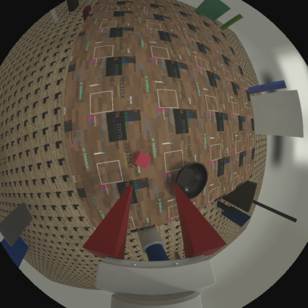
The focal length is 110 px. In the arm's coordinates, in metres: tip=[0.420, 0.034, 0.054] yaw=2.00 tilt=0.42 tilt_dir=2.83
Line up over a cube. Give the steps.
Cube: at (142, 159)
Going straight down, the gripper lands at: (139, 167)
Error right in the image ≈ 0.002 m
Error up in the image ≈ 0.026 m
Image right, in the arm's axes = (cos(yaw), sin(yaw)) = (cos(2.00), sin(2.00)) = (-0.416, 0.909)
Image up, in the arm's axes = (-sin(yaw), cos(yaw)) = (-0.909, -0.416)
Move = error right × image right + error up × image up = 0.002 × (-0.416, 0.909) + 0.026 × (-0.909, -0.416) = (-0.024, -0.009) m
New position = tip + move = (0.420, 0.034) + (-0.024, -0.009) = (0.396, 0.025) m
Distance to move = √((-0.024)² + (-0.009)²) = 0.026 m
Already lined up (within 0.02 m)? 0.026 ≥ 0.02, so no
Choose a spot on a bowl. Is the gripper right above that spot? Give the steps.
Bowl: at (192, 179)
Going straight down, the gripper lands at: (139, 167)
Error right in the image ≈ 0.162 m
Error up in the image ≈ -0.054 m
Image right, in the arm's axes = (cos(yaw), sin(yaw)) = (cos(2.00), sin(2.00)) = (-0.416, 0.909)
Image up, in the arm's axes = (-sin(yaw), cos(yaw)) = (-0.909, -0.416)
Move = error right × image right + error up × image up = 0.162 × (-0.416, 0.909) + (-0.054) × (-0.909, -0.416) = (-0.018, 0.170) m
New position = tip + move = (0.420, 0.034) + (-0.018, 0.170) = (0.402, 0.204) m
Distance to move = √((-0.018)² + 0.170²) = 0.171 m
Lined up (within 0.02 m)? 0.171 ≥ 0.02, so no
